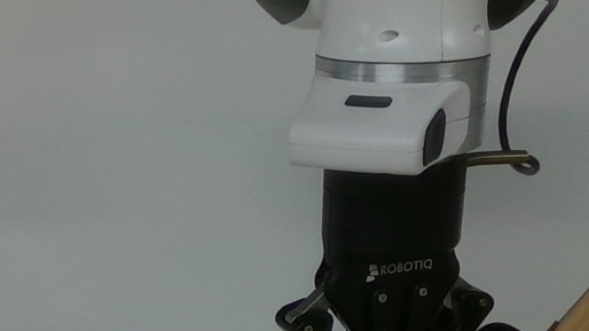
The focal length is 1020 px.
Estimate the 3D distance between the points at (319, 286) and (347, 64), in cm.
12.6
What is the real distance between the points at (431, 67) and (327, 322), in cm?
14.9
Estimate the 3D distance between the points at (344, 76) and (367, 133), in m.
0.06
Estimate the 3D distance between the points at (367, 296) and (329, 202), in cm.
5.6
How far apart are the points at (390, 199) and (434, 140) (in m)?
0.05
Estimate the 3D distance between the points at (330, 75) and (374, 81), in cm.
2.5
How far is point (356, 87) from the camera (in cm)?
49.3
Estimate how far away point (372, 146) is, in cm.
46.3
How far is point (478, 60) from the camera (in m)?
0.50
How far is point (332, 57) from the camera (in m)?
0.51
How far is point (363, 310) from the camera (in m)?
0.56
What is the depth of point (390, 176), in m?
0.52
